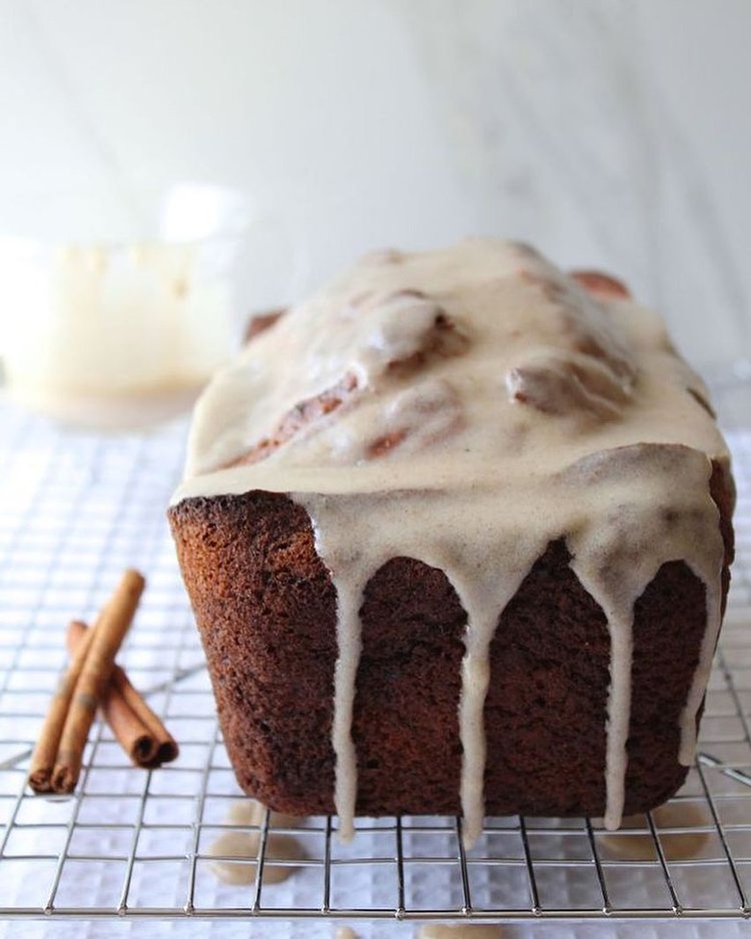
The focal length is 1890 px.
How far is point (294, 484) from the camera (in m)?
0.38
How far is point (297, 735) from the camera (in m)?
0.40
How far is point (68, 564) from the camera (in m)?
0.53
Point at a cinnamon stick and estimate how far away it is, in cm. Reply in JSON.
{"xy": [95, 680], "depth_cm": 44.3}
